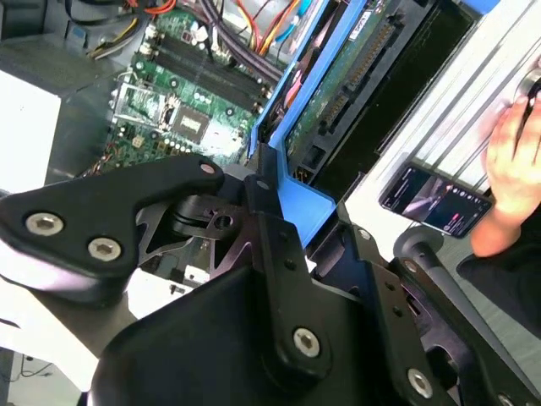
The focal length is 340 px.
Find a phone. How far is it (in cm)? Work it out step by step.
Location: (419, 194)
Endpoints: (425, 224), (446, 179)
Size in the image = √((446 - 425)² + (224 - 179)²) = 50 px
Physical size ≈ 7.7 cm
Depth = focal length × physical size / size in the image = 340 × 7.7 / 50 = 52.4 cm
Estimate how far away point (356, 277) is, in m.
0.103
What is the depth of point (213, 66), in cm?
39.1
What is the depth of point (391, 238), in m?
0.545
